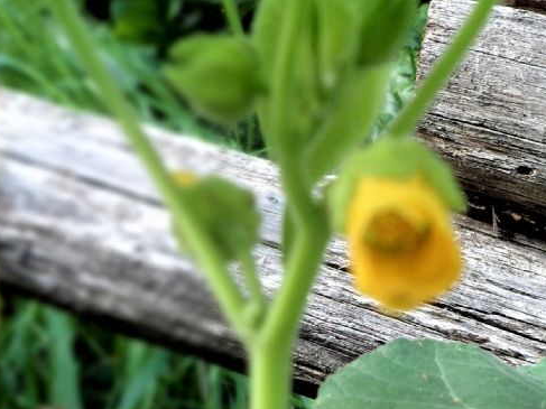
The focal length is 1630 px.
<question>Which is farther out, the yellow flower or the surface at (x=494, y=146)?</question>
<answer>The surface at (x=494, y=146) is the more distant one.</answer>
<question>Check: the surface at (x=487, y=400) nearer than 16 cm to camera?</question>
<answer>no</answer>
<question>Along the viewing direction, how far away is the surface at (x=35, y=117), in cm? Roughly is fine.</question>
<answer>Roughly 40 cm.</answer>
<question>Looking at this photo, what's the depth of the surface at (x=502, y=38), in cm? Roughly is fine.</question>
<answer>The surface at (x=502, y=38) sits about 40 cm away.</answer>
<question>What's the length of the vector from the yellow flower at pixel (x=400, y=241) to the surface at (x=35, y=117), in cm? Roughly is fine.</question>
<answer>Straight line: 19 cm.</answer>
